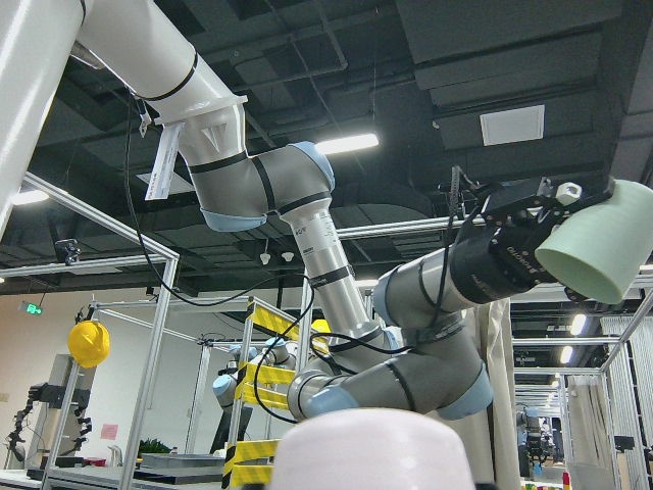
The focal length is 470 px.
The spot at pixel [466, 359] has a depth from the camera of 64.4 centimetres.
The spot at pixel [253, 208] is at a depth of 89.5 centimetres.
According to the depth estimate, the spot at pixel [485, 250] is 52.2 centimetres from the camera.
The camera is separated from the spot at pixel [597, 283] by 40.4 centimetres.
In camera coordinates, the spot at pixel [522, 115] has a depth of 414.1 centimetres.
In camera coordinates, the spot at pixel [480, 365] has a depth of 65.9 centimetres.
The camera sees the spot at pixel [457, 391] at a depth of 64.3 centimetres.
